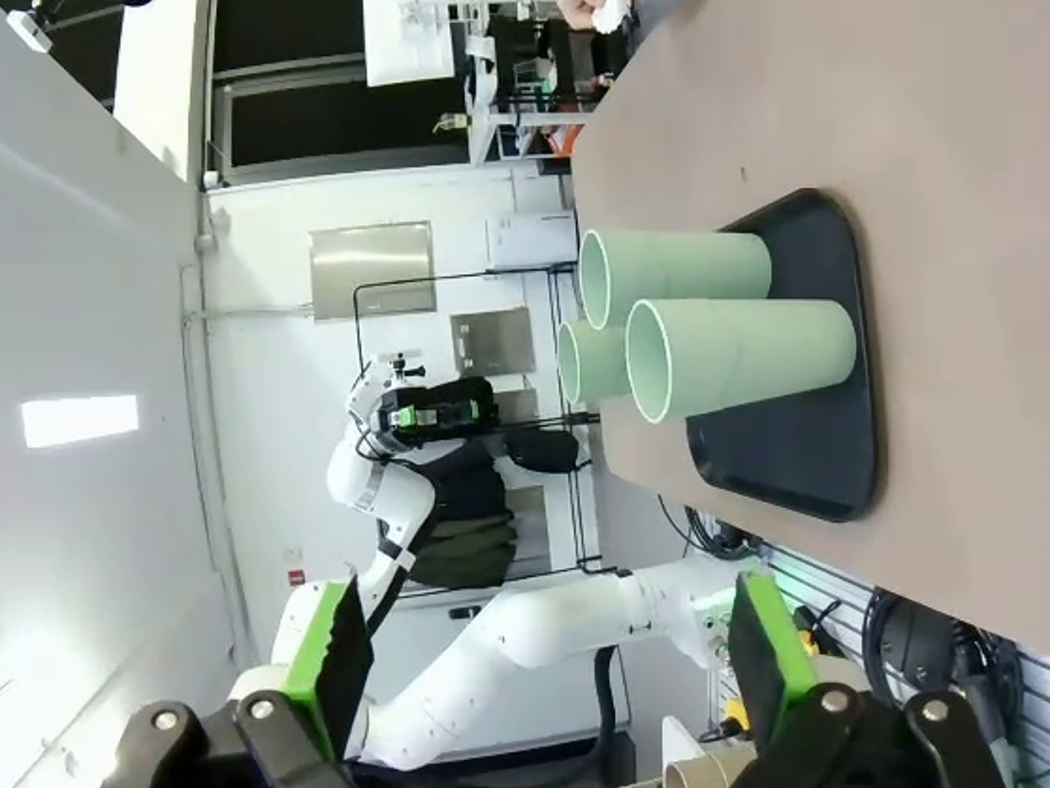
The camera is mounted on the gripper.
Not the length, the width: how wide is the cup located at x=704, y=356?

2.9 inches.

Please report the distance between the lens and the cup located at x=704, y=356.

17.1 inches.

